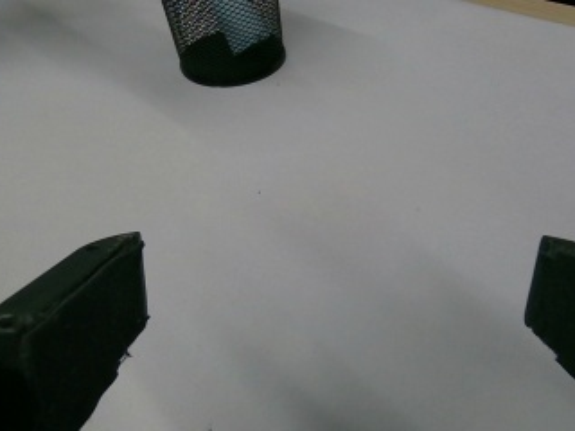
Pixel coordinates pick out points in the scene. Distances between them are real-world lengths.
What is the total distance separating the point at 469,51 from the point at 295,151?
169 mm

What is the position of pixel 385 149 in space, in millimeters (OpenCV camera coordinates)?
(57, -38, 225)

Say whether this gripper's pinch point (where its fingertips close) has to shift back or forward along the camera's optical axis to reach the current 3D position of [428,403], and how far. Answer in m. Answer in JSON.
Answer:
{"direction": "forward", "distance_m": 0.024}

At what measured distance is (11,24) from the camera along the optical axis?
0.394 meters

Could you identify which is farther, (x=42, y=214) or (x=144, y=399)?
(x=42, y=214)

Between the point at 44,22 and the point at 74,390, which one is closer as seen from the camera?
the point at 74,390

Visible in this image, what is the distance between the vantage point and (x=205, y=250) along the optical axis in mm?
191

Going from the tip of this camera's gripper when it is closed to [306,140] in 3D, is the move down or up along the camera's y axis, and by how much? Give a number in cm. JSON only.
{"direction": "up", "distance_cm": 5.2}

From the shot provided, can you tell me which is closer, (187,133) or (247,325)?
(247,325)

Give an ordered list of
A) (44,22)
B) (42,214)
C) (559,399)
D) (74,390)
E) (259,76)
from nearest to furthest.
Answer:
(74,390) → (559,399) → (42,214) → (259,76) → (44,22)

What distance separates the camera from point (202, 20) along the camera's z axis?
0.837ft

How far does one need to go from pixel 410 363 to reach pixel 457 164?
118 mm

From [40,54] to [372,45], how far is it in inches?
11.29

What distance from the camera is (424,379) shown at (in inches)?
5.57

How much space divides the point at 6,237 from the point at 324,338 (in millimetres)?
175

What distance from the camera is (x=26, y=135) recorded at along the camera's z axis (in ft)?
0.874

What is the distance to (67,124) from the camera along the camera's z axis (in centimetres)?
27.0

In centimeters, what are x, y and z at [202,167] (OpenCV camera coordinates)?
(-5.0, -2.8, 22.9)

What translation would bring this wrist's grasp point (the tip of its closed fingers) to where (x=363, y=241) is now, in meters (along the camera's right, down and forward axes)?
(0.025, 0.006, 0.073)

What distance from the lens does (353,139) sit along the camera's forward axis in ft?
0.767

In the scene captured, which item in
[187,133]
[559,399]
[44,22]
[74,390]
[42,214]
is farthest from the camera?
[44,22]

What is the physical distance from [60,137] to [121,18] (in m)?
0.182

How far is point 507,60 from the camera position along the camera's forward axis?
0.279 meters

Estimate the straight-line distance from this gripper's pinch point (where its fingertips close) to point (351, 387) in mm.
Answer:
65

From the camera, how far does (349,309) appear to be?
0.534 feet

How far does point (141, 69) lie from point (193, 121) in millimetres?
92

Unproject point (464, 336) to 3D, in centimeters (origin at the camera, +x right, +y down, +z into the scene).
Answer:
(6.9, 4.7, 15.1)
